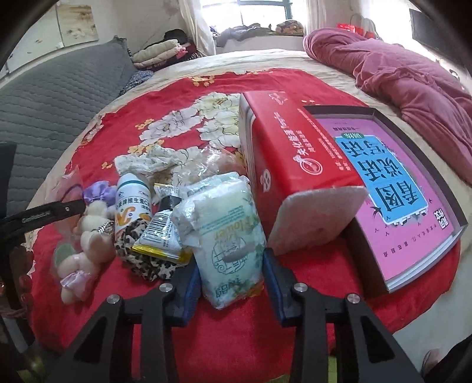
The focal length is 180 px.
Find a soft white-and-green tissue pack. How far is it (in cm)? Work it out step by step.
Position in the image: (218, 221)
Edges: (194, 256), (261, 227)
Size in the image = √((261 − 194)² + (256 − 227)²) = 73 px
True size ≈ 4.7 cm
Depth = focal length × true size ÷ size in the image = 180 × 4.7 ÷ 73 = 11.6 cm
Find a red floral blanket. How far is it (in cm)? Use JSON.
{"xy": [236, 343], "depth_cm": 10.3}
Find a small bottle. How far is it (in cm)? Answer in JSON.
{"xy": [133, 194], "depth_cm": 18.7}
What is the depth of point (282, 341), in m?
0.097
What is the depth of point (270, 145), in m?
0.129
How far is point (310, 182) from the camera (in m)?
0.102
